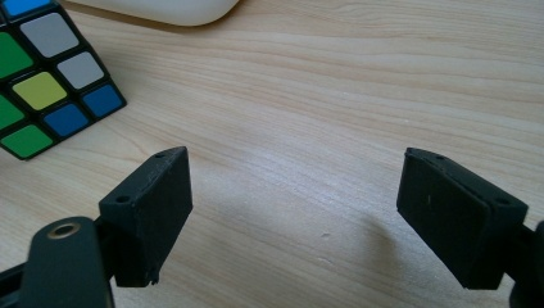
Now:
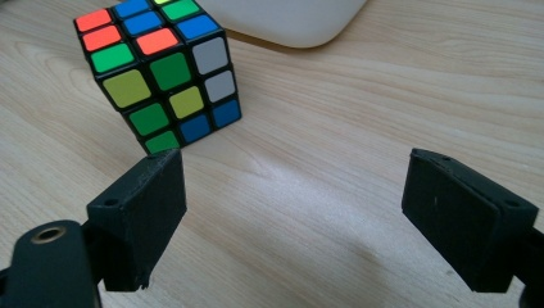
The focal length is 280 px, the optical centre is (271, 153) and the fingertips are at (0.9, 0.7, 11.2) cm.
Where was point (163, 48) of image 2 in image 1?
out of view
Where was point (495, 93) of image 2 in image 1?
[385, 53]
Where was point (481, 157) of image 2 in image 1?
[367, 116]
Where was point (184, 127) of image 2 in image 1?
[49, 120]
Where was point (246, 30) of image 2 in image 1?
[132, 11]
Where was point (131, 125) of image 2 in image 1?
out of view
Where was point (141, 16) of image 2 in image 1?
out of view
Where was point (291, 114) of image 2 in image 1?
[180, 95]
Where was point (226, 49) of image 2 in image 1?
[70, 26]
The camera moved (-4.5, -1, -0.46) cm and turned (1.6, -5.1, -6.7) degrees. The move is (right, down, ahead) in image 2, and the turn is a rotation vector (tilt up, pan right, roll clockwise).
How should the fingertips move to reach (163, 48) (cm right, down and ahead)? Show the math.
In image 1: out of view, so can't triangulate
Depth ≈ 11.3 cm
Right of the camera = (x - centre x) * depth / focal length = (163 - 271) * 11.3 / 280 = -4.4 cm
Down from the camera = (y - centre y) * depth / focal length = (48 - 153) * 11.3 / 280 = -4.2 cm
Offset = (right, down, depth) - fingertips = (-4.4, -4.2, 11.3) - (0.9, 0.7, 11.2) = (-5.3, -4.9, 0.1) cm
Is that point where the fingertips would close? no
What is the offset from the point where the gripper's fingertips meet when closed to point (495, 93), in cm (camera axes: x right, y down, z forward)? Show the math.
In image 1: (385, 53)
Lens distortion: small
With the camera's turn undone = (385, 53) rotated by (-1.6, 5.1, 6.7) degrees = (425, 73)
Parallax in x = 425 - 495 = -70 px
Pixels from centre = 425 - 271 = 154 px
Depth = (focal length * move right - pixels from centre * move ahead) / parallax = (280 * (-4.5) - 154 * (-0.46)) / (-70) = (-1260 - (-70.84)) / (-70) = -1189.16 / (-70) = 17.0 cm
Right of the camera ≈ 13.8 cm
Down from the camera ≈ -3.7 cm
Offset = (right, down, depth) - fingertips = (13.8, -3.7, 17.0) - (0.9, 0.7, 11.2) = (12.9, -4.4, 5.8) cm
Is that point where the fingertips would close? no
